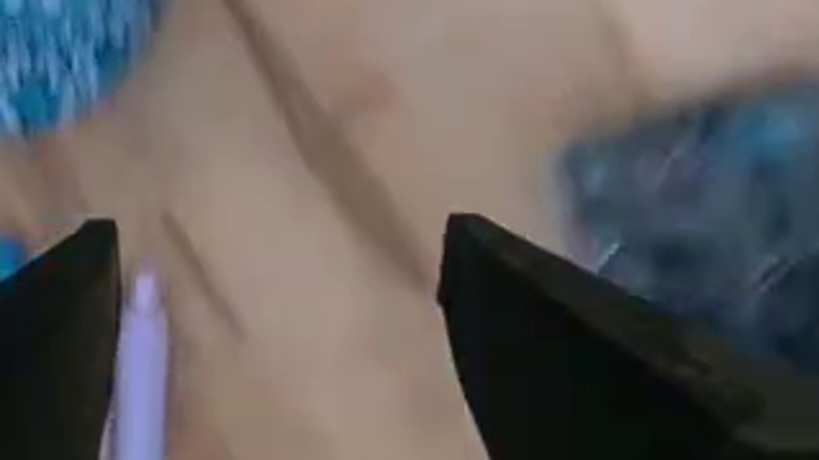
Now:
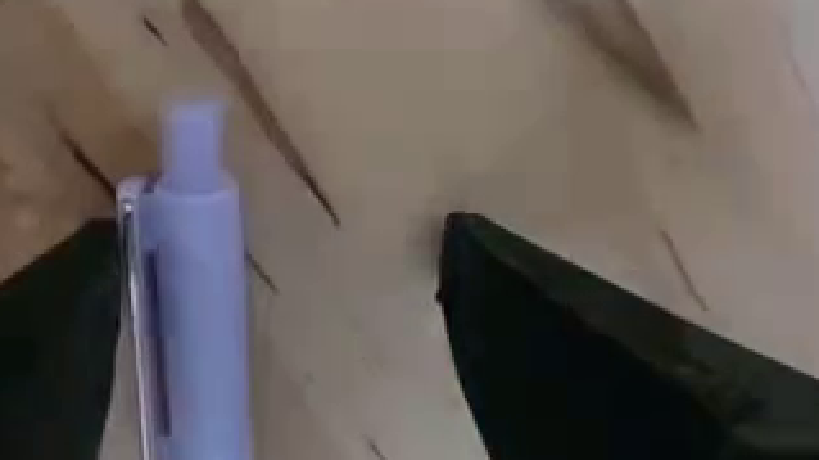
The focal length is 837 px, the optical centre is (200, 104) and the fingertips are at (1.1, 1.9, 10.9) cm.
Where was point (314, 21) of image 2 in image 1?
[230, 225]
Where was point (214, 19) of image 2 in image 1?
[177, 223]
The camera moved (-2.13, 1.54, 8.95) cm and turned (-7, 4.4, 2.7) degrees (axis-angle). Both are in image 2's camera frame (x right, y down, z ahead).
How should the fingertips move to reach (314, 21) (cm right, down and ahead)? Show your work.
Match in image 1: (230, 225)
Lens distortion: small
Corrected for the turn = (230, 225) rotated by (7, -4.4, -2.7) degrees = (169, 122)
Parallax in x = 169 − 314 = -145 px
Pixels from centre = 169 − 200 = -31 px
Depth = (focal length × move right − pixels from centre × move ahead) ÷ parallax = (837 × (-2.13) − (-31) × 8.95) ÷ (-145) = (-1782.81 − (-277.45)) ÷ (-145) = -1505.36 ÷ (-145) = 10.4 cm
Right of the camera = (x − centre x) × depth ÷ focal length = (314 − 200) × 10.4 ÷ 837 = 1.4 cm
Down from the camera = (y − centre y) × depth ÷ focal length = (21 − 104) × 10.4 ÷ 837 = -1.0 cm
Offset = (right, down, depth) − fingertips = (1.4, -1.0, 10.4) − (1.1, 1.9, 10.9) = (0.3, -2.9, -0.5) cm
If I closed now, would that point be between the fingertips? no
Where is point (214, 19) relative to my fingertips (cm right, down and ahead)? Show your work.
Match in image 1: (177, 223)
Lens distortion: small
Corrected for the turn = (177, 223) rotated by (7, -4.4, -2.7) degrees = (116, 123)
Parallax in y = 123 − 19 = 104 px
Pixels from centre = 123 − 104 = 19 px
Depth = (focal length × move down − pixels from centre × move ahead) ÷ parallax = (837 × 1.54 − 19 × 8.95) ÷ 104 = (1288.98 − 170.05) ÷ 104 = 1118.93 ÷ 104 = 10.8 cm
Right of the camera = (x − centre x) × depth ÷ focal length = (214 − 200) × 10.8 ÷ 837 = 0.2 cm
Down from the camera = (y − centre y) × depth ÷ focal length = (19 − 104) × 10.8 ÷ 837 = -1.1 cm
Offset = (right, down, depth) − fingertips = (0.2, -1.1, 10.8) − (1.1, 1.9, 10.9) = (-0.9, -3.0, -0.1) cm
If I closed now, would that point be between the fingertips? no
